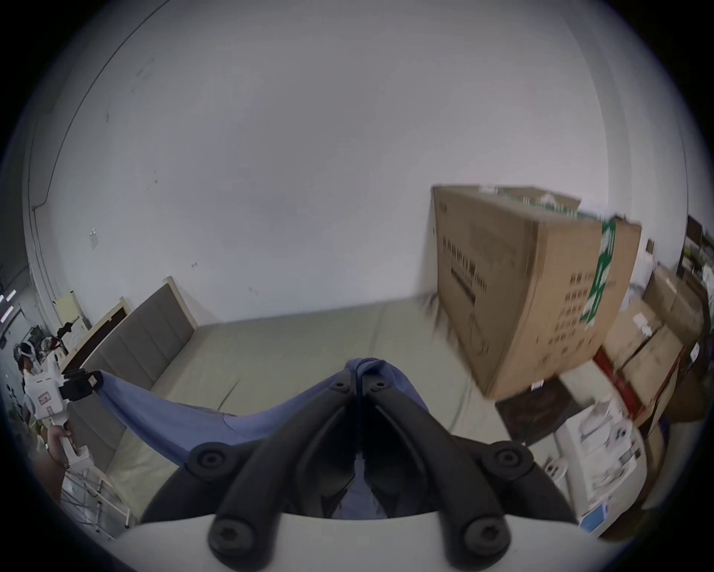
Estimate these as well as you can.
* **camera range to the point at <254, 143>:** 70 cm
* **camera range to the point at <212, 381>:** 71 cm
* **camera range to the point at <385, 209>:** 85 cm
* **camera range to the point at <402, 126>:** 68 cm
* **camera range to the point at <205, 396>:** 64 cm
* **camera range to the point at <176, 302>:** 102 cm
